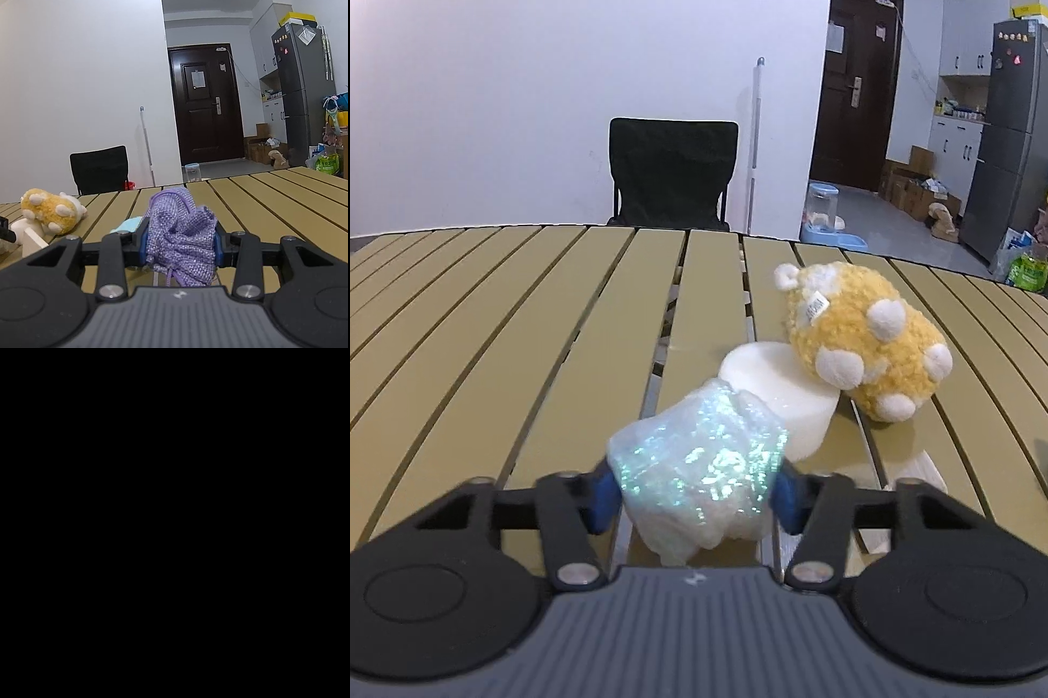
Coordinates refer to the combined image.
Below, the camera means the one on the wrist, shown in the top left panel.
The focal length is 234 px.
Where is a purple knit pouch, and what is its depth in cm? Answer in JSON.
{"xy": [180, 239], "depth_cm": 11.2}
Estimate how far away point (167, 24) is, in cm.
366.9
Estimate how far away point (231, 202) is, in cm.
42.0
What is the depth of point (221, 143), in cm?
410.8
